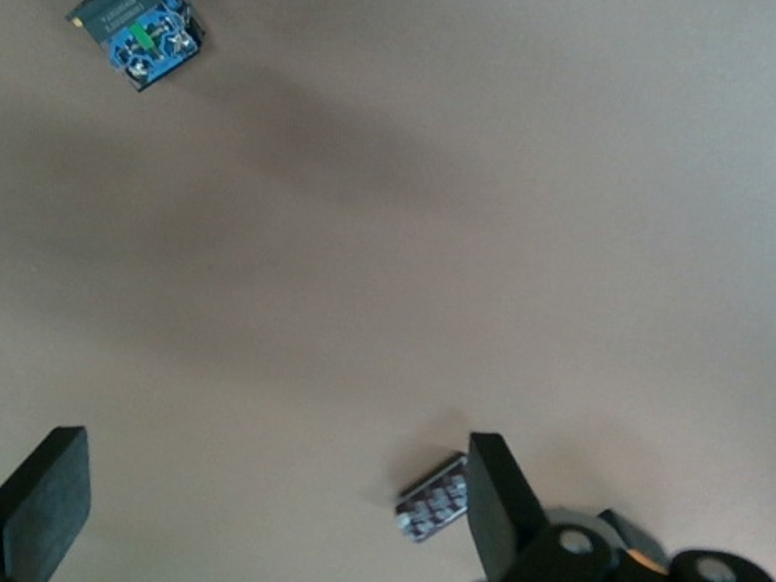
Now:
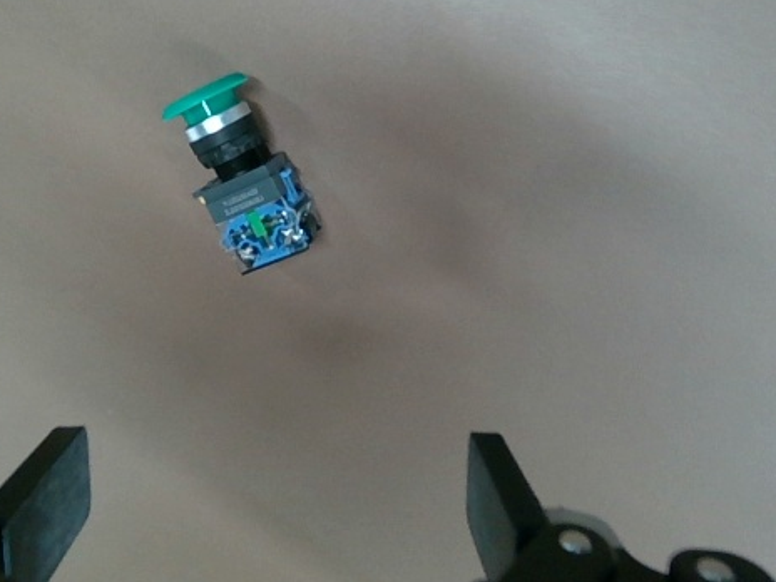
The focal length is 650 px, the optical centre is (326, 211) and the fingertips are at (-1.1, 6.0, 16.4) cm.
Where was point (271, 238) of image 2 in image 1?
[160, 48]
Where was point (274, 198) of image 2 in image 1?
[154, 3]
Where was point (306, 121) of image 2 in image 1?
out of view
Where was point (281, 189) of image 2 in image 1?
out of view
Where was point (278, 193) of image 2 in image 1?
out of view
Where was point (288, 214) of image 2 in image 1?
[172, 19]
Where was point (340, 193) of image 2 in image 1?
out of view
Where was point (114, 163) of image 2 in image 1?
out of view
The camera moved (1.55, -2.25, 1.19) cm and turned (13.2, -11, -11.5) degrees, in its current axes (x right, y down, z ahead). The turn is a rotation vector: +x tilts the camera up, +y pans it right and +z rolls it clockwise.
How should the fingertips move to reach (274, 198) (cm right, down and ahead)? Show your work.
In image 1: (154, 3)
Lens distortion: small
Without the rotation = (154, 3) rotated by (-13.2, 11, 11.5) degrees = (314, 146)
Disparity in y = 146 - 198 = -52 px
Pixels from centre = 146 - 211 = -65 px
Depth = (focal length × move down - pixels from centre × move ahead) / disparity = (650 × (-2.25) - (-65) × 1.19) / (-52) = (-1462.5 - (-77.35)) / (-52) = -1385.15 / (-52) = 26.6 cm
Right of the camera = (x - centre x) × depth / focal length = (274 - 326) × 26.6 / 650 = -2.1 cm
Down from the camera = (y - centre y) × depth / focal length = (198 - 211) × 26.6 / 650 = -0.5 cm
From the fingertips = (right, down, depth) - fingertips = (-2.1, -0.5, 26.6) - (-1.1, 6.0, 16.4) = (-1.0, -6.5, 10.2) cm
Is that point where the fingertips would close? no
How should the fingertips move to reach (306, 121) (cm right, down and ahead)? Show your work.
In image 1: out of view, so can't triangulate
Depth by eye ≈ 28.0 cm
Right of the camera = (x - centre x) × depth / focal length = (306 - 326) × 28.0 / 650 = -0.9 cm
Down from the camera = (y - centre y) × depth / focal length = (121 - 211) × 28.0 / 650 = -3.9 cm
From the fingertips = (right, down, depth) - fingertips = (-0.9, -3.9, 28.0) - (-1.1, 6.0, 16.4) = (0.2, -9.9, 11.6) cm
Is that point where the fingertips would close? no
